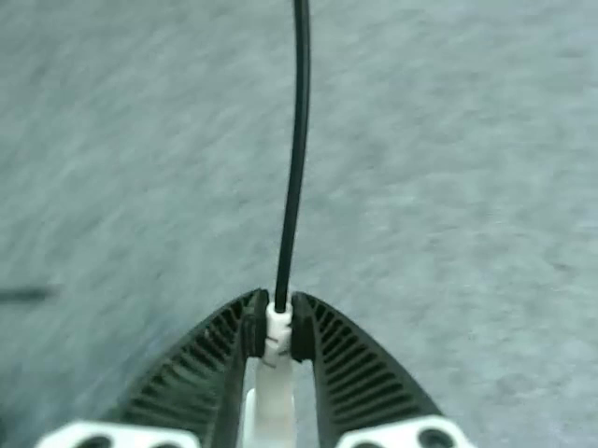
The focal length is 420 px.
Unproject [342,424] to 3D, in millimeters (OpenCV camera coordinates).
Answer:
(6, 38, 81)

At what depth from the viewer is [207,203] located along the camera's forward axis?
0.693 ft

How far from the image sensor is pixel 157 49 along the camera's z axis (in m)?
0.241

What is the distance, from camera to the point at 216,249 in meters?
0.204

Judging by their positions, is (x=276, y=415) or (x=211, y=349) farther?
(x=276, y=415)

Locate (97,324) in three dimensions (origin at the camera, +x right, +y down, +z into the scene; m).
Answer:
(-0.097, 0.045, 0.193)

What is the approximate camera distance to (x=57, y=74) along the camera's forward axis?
235mm

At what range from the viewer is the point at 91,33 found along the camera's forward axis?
0.244m

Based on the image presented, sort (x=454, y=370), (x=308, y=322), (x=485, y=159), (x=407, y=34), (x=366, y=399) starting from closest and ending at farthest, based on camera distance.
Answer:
(x=366, y=399) < (x=308, y=322) < (x=454, y=370) < (x=485, y=159) < (x=407, y=34)

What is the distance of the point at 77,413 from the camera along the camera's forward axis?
0.181 m

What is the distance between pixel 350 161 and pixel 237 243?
7.2 cm

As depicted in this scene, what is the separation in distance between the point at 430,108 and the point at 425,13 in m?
0.066

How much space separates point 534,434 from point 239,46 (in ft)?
0.804

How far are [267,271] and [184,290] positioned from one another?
40mm

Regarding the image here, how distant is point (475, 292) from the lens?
0.201 meters

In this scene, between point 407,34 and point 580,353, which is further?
point 407,34

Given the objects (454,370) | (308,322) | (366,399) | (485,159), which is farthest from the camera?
(485,159)

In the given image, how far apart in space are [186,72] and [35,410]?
181 millimetres

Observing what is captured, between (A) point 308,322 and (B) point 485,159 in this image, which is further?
(B) point 485,159

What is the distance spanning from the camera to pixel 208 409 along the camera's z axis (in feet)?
0.269

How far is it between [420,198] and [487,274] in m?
0.049

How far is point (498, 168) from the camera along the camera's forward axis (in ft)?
0.727

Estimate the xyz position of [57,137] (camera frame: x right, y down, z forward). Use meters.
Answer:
(-0.133, -0.046, 0.222)
